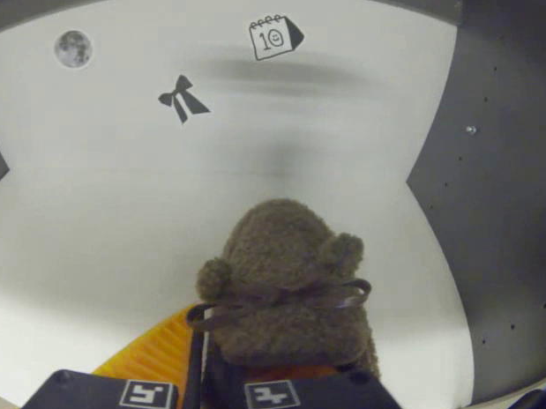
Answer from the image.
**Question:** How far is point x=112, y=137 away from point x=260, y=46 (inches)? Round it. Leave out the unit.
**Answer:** 7

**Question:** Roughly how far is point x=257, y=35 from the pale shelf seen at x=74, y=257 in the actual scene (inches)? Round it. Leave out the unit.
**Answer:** 10

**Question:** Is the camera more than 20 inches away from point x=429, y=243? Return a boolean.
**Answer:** false

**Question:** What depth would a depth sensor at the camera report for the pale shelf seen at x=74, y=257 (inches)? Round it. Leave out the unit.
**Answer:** 8

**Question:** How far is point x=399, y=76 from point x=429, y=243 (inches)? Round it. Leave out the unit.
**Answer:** 7

